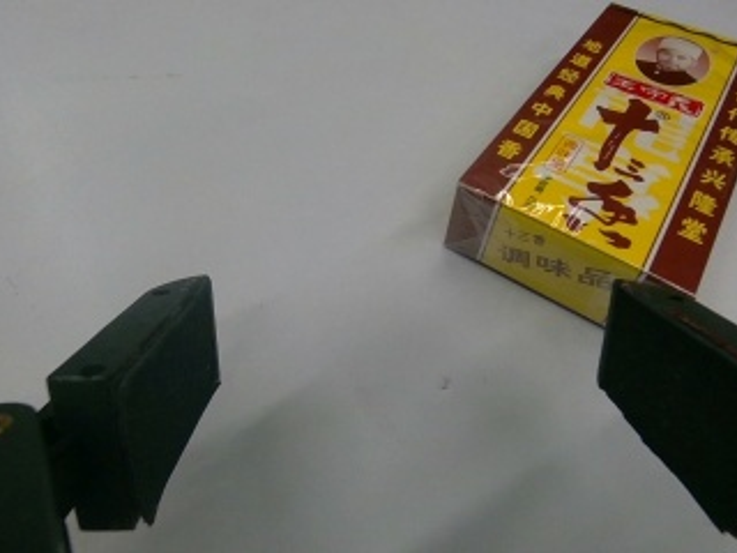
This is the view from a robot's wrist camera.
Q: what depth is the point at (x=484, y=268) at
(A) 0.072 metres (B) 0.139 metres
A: B
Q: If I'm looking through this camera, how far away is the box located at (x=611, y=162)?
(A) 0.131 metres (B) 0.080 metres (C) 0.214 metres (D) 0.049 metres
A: A
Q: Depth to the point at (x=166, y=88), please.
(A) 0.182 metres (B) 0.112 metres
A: A
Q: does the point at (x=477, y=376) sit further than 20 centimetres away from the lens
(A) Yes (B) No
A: B
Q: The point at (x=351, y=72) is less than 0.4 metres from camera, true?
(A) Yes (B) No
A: A
